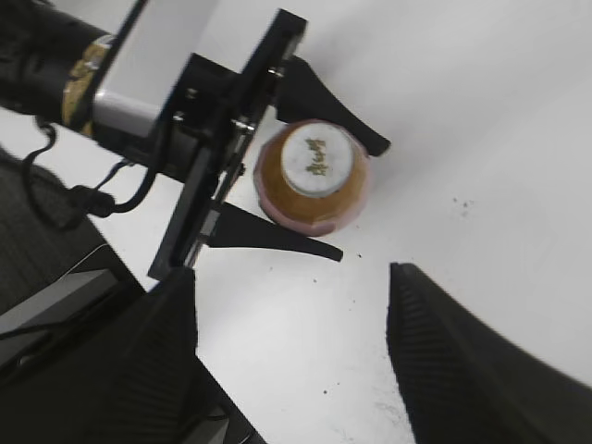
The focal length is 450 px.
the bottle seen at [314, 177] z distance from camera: 17.7 cm.
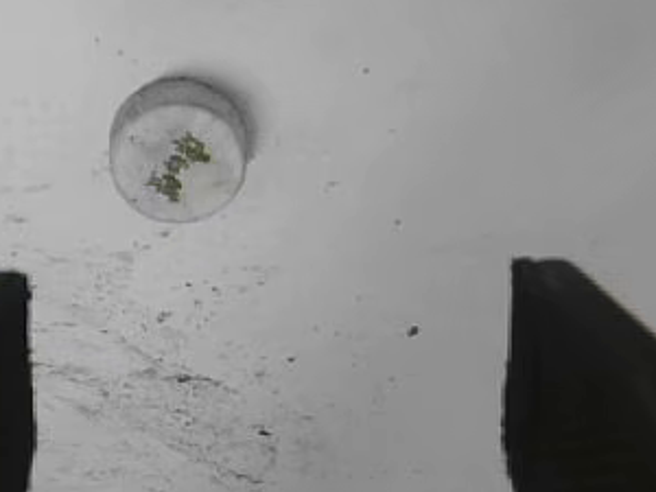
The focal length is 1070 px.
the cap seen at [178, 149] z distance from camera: 21.9 cm.
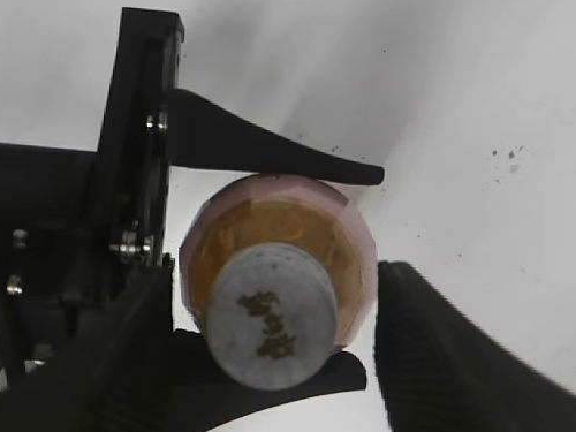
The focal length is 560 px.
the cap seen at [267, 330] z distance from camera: 12.0 cm.
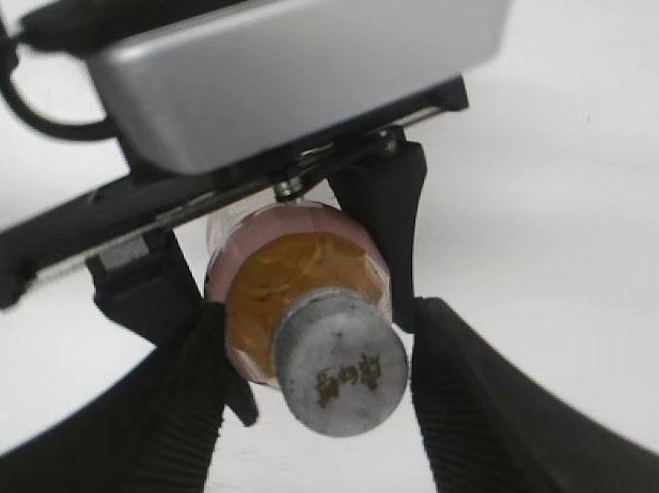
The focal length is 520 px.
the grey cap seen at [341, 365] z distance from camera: 11.4 cm.
